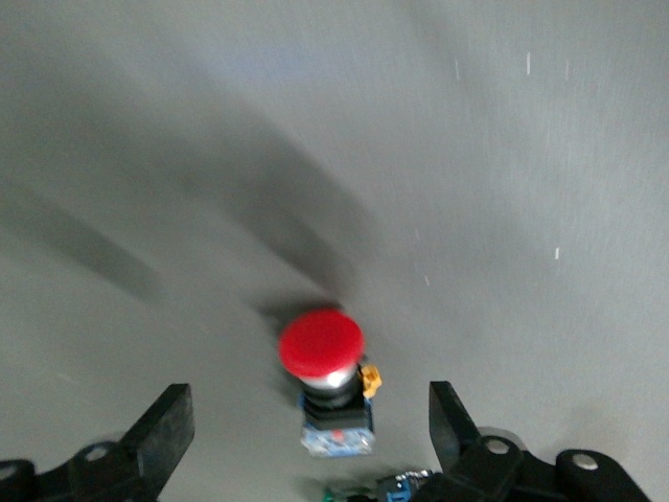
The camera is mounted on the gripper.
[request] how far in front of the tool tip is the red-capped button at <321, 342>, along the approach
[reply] 0.02 metres
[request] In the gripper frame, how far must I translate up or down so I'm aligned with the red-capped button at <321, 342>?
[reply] up by 0.02 metres
